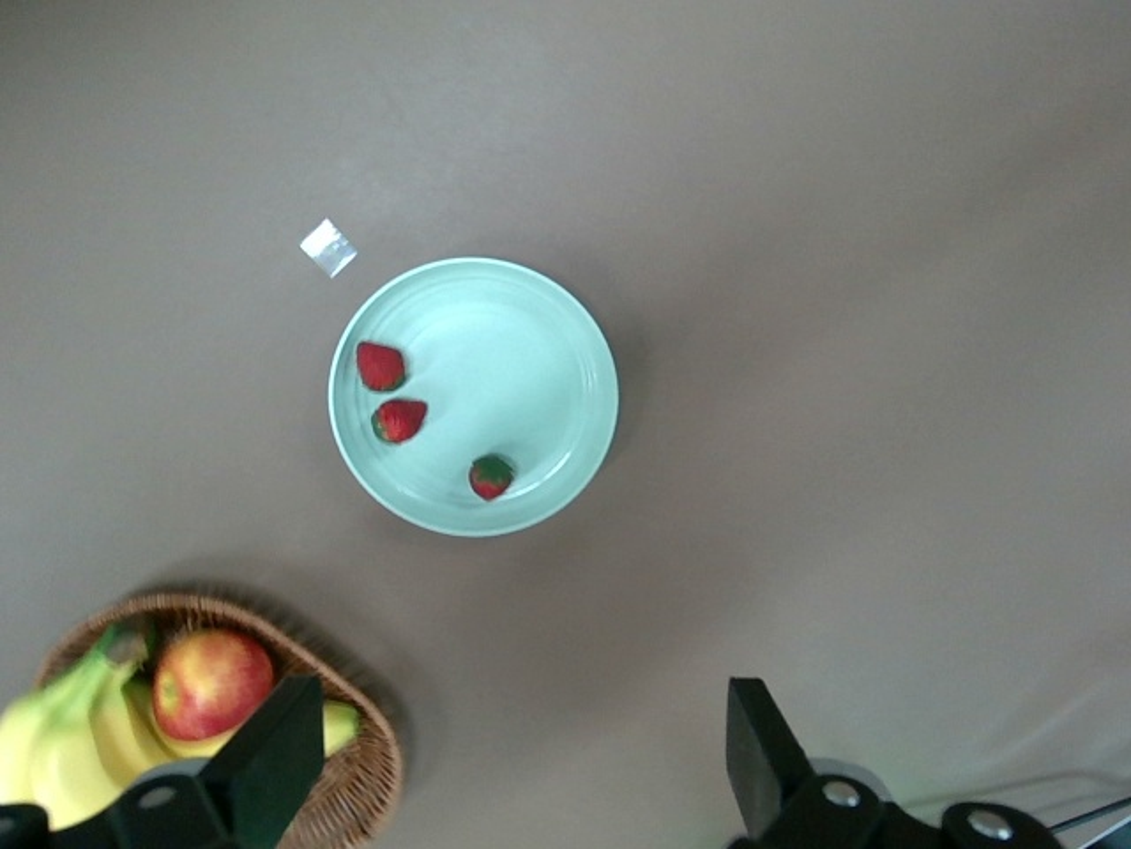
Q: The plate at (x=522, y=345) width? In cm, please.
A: about 20.0 centimeters
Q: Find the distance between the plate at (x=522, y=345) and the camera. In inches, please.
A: about 19.2 inches
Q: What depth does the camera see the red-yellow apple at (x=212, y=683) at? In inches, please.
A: about 17.9 inches
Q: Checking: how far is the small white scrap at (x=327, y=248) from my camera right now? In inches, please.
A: about 18.1 inches
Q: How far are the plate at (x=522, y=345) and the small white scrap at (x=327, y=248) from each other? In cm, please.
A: about 14.6 centimeters
